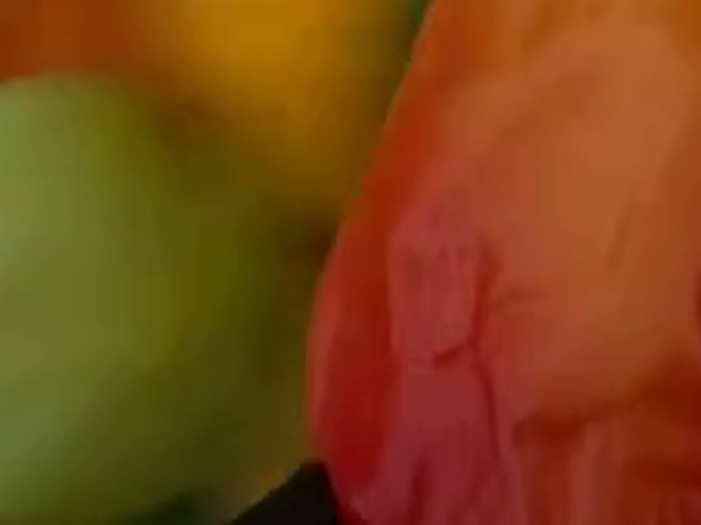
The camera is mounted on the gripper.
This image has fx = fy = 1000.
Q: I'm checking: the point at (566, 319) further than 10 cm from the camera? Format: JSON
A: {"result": false}
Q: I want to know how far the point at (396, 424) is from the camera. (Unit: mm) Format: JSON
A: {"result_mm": 84}
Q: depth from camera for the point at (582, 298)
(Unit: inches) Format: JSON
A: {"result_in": 3}
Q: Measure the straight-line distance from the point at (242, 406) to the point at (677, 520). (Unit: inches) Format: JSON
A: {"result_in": 5}
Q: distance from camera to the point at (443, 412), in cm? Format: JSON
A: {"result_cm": 8}
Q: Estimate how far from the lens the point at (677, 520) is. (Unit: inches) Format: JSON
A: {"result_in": 3}
